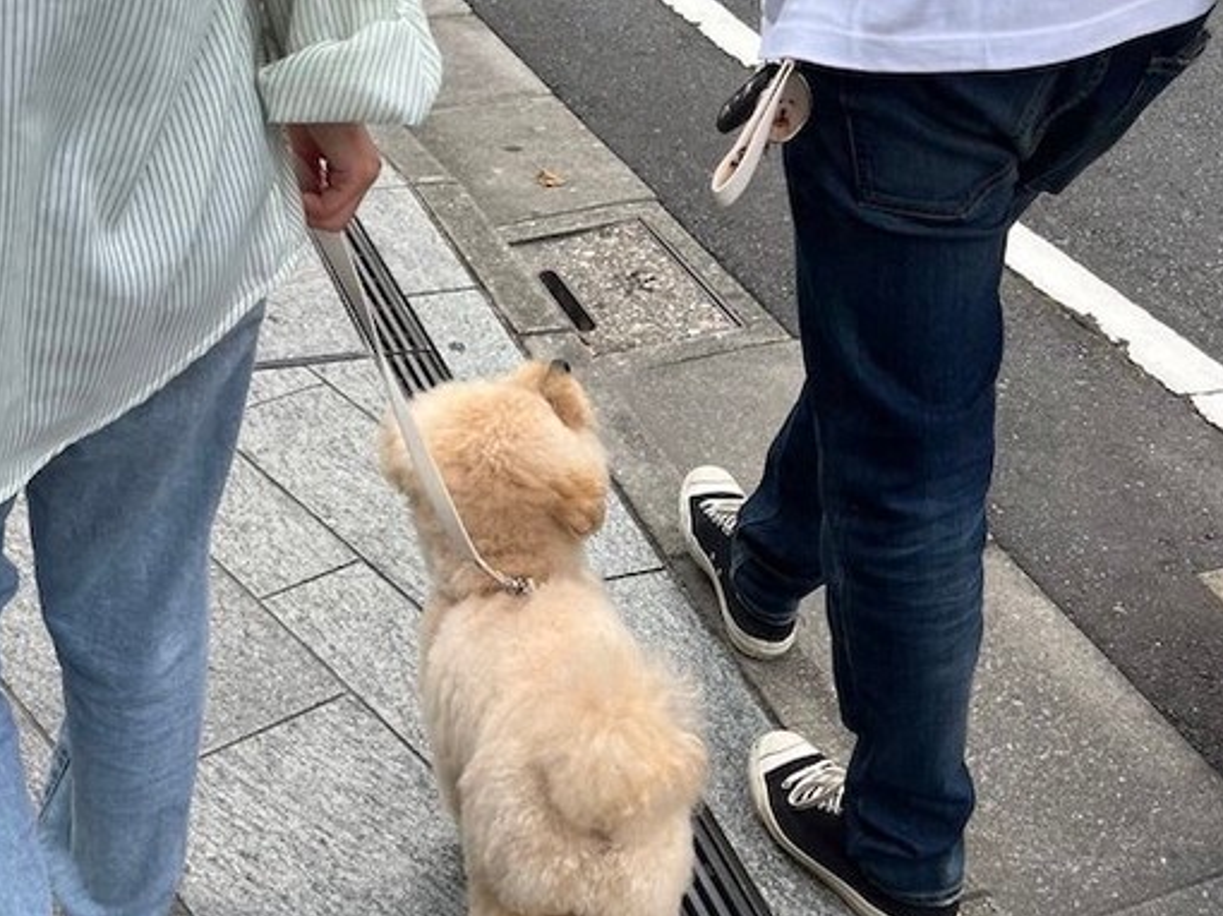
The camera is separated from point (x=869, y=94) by 5.3 feet.
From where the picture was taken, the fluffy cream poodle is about 5.5 feet away.
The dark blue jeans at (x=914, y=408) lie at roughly 5.7 feet from the camera.
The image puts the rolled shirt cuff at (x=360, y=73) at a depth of 4.4 feet.
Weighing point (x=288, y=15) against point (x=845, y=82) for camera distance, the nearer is point (x=288, y=15).
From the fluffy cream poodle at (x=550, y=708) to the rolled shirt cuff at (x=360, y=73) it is 1.7 feet.
